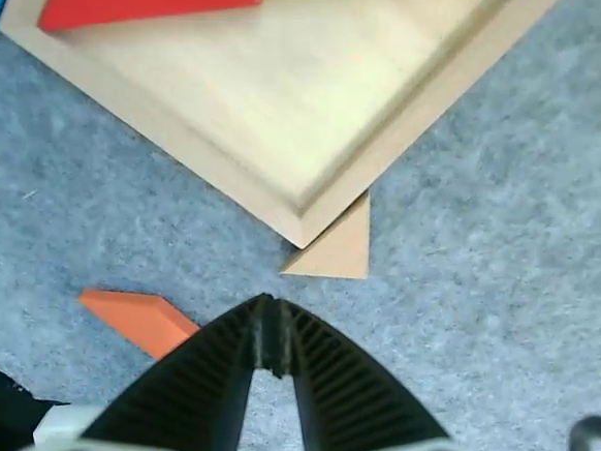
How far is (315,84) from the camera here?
148 millimetres

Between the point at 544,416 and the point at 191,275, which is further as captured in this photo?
the point at 544,416

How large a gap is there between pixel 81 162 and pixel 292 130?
0.269ft

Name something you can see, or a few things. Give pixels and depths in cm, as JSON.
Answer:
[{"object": "orange parallelogram", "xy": [139, 320], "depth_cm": 20.5}, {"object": "tan triangle", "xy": [337, 253], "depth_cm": 17.3}]

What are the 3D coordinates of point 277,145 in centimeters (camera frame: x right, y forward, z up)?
(-0.8, 16.1, 2.8)

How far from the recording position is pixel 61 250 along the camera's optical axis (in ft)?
0.66

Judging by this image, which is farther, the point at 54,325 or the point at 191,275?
the point at 54,325

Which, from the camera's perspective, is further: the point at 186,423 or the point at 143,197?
the point at 143,197

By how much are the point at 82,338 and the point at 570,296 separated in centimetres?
21.8

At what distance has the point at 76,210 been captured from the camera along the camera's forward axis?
0.616ft

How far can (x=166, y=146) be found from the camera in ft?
0.52

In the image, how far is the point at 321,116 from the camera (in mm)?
153

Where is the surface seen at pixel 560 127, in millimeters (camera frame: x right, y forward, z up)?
(83, 148, 31)

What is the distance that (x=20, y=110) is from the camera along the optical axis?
0.548 ft

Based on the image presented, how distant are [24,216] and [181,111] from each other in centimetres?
8.8

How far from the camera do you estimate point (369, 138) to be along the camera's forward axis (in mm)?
154

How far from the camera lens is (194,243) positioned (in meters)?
0.19

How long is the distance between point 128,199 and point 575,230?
166mm
